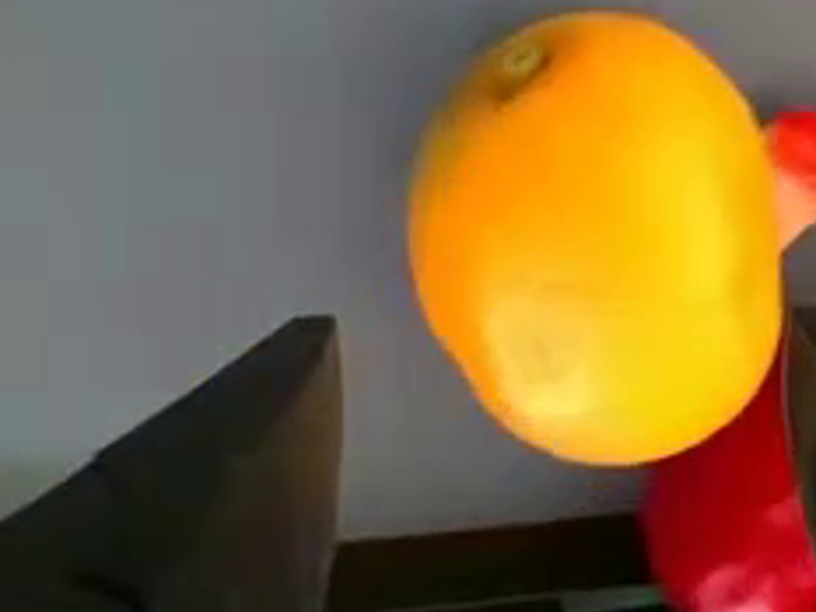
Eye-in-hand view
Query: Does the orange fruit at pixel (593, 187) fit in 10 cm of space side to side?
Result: yes
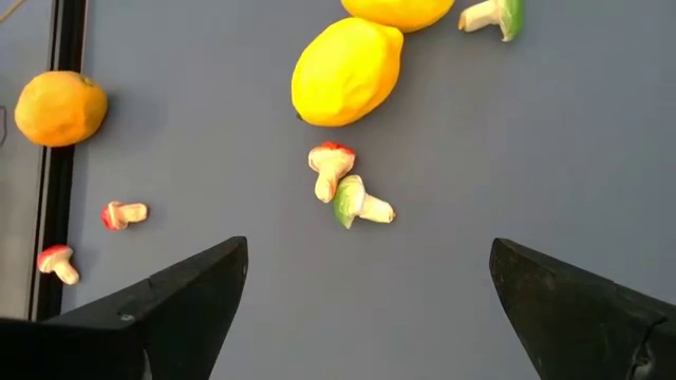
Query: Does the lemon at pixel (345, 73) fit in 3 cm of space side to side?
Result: no
